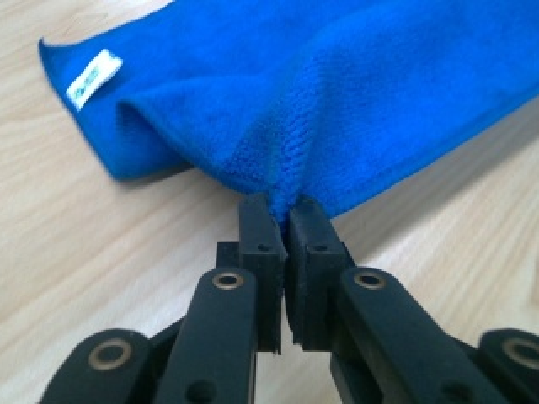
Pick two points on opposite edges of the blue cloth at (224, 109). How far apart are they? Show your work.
Physical span ≈ 22.7 cm
Edge pixels: (68, 109), (514, 109)
Span in the image = 514 − 68 = 446 px
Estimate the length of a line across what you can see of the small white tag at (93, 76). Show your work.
Physical span ≈ 3.4 cm
Edge pixels: (72, 99), (114, 56)
Span in the image = √((114 − 72)² + (99 − 56)²) = 60 px
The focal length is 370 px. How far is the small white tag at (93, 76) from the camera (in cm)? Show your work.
Depth = focal length × physical span ÷ span in the image = 370 × 3.4 ÷ 60 = 21.0 cm
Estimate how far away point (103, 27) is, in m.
0.241
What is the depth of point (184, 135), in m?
0.161
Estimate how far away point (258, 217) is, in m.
0.096
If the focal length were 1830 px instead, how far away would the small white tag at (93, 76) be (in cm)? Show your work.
Depth = focal length × physical span ÷ span in the image = 1830 × 3.4 ÷ 60 = 103.7 cm
